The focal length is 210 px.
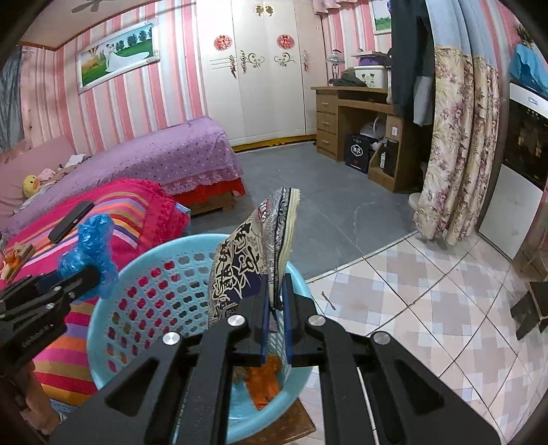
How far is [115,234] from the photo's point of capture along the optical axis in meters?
0.314

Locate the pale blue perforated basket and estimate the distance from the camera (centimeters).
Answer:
[147, 274], 24.6 centimeters

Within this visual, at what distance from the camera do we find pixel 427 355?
0.467 m

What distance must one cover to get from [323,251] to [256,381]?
73.1 cm

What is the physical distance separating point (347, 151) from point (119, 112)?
298.7cm

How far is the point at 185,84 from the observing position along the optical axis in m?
2.226

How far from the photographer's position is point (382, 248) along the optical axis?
929 millimetres

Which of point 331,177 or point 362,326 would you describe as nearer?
point 362,326

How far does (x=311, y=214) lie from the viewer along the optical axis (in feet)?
4.002

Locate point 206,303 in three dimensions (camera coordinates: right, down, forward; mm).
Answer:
(-114, 130, 321)

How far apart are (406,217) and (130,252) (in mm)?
1318

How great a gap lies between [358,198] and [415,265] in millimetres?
638

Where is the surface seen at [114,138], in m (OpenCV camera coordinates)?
(-2.306, -1.242, 2.186)

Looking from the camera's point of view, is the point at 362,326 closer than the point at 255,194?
Yes

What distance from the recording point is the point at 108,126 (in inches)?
80.77

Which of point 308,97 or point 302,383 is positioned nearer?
point 302,383

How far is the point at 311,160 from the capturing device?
6.566 ft

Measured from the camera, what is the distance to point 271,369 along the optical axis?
0.983ft
